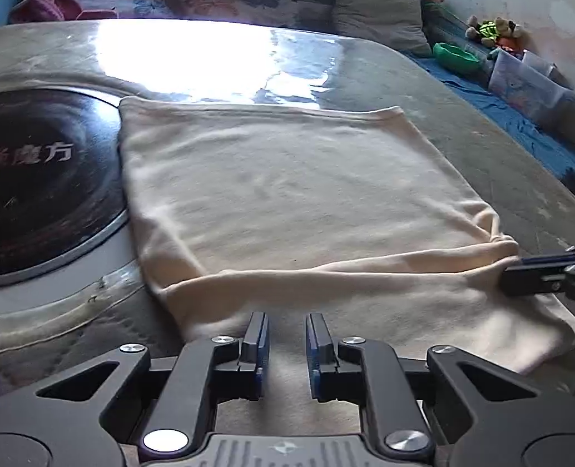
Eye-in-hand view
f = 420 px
Prompt: Estimate, in the real 3D scene, the distance from the garment located at <296, 193> to the worktop located at <480, 143>. In cm, please. A rough figure will do.
Response: About 32 centimeters

Prompt: Estimate, in the real 3D scene, the distance from the spot at <79, 198> to the spot at <370, 312>. In cm, please. A rough figure will do.
Response: About 19 centimeters

Prompt: Estimate, in the real 3D scene, the distance from the spot at <169, 46> to the spot at <19, 90>. In cm, please. A rough figure will do.
Response: About 20 centimeters

